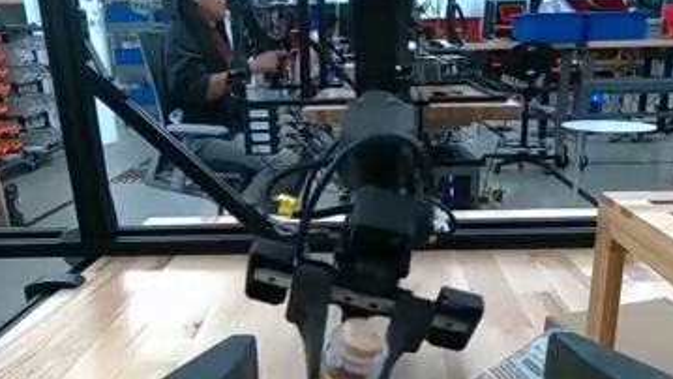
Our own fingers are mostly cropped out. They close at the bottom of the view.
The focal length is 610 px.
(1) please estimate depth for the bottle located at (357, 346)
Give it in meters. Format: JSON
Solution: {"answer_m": 0.399}
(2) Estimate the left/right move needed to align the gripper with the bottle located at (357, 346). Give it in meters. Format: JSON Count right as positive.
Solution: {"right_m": -0.006}
